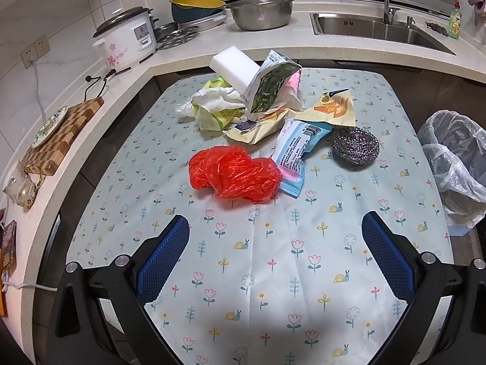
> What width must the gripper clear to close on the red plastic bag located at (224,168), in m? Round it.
0.07 m
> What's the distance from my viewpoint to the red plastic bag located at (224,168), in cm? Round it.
26 cm
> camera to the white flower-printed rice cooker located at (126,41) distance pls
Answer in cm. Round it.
56 cm
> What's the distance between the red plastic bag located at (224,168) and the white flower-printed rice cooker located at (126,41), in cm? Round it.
70 cm
